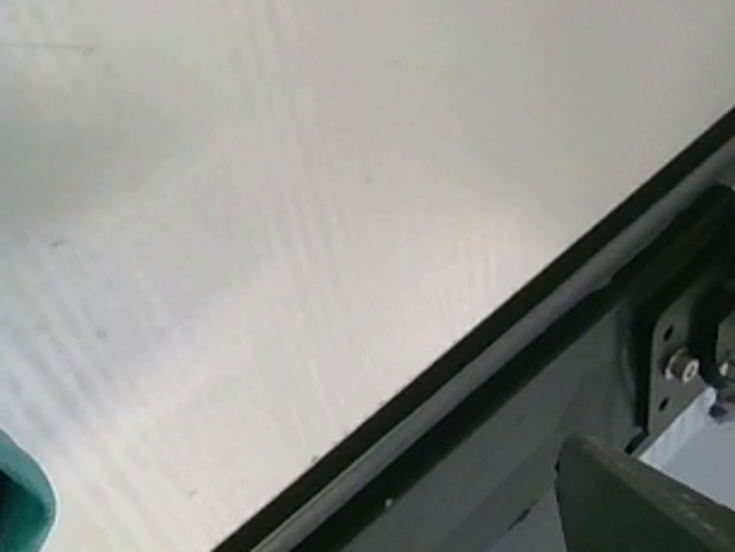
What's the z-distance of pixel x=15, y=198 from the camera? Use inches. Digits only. 6.2
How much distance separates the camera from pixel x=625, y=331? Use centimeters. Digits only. 34.5
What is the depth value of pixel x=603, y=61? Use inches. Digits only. 10.6
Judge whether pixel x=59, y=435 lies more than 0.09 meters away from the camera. yes
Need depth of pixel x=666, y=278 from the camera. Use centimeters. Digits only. 34.7
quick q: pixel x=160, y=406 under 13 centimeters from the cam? no
